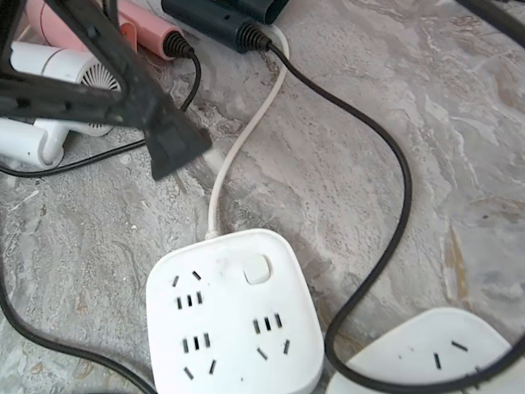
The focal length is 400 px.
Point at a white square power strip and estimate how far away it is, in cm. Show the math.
Position in the image: (234, 328)
Opposite edges: (149, 350), (312, 304)
Size in the image = √((312 - 149)² + (350 - 304)²) = 169 px
Actual size ≈ 9.7 cm
Distance from the camera = focal length × actual size / size in the image = 400 × 9.7 / 169 = 23.0 cm
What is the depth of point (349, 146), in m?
0.322
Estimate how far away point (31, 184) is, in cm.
37.0
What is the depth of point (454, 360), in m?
0.201
